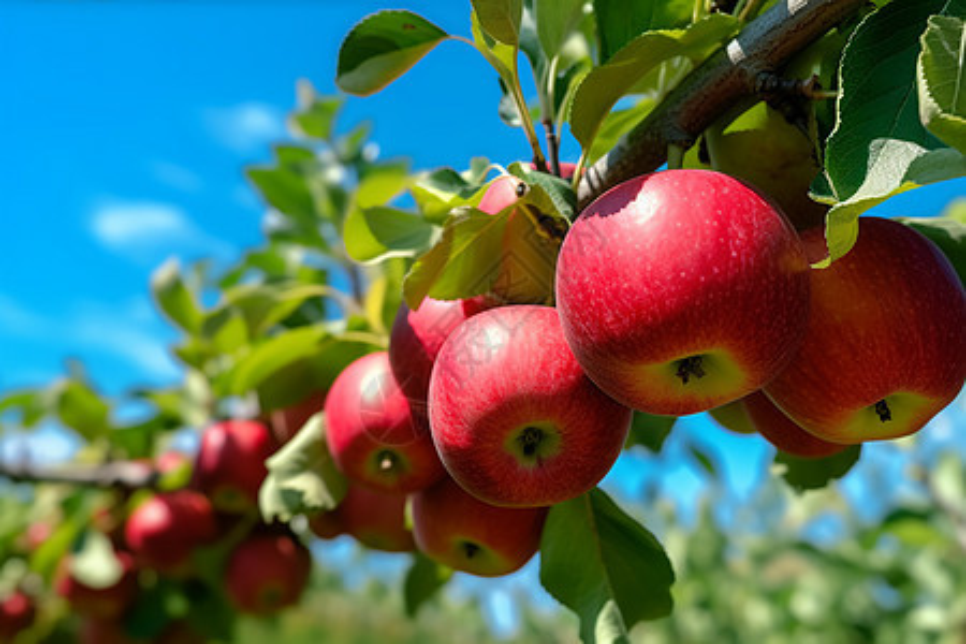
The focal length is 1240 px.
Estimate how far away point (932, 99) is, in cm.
32.9
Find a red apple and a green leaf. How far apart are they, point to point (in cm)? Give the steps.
Red apple: at (681, 290), depth ≈ 37.1 cm
Green leaf: at (640, 67), depth ≈ 41.3 cm
Gap in the image plane ≈ 7.6 cm
Depth gap = 41.3 - 37.1 = 4.2 cm
Total distance = √(gap in the image plane² + depth gap²) = √(7.6² + 4.2²) = 8.7 cm
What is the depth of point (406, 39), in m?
0.496
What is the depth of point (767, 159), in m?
0.435
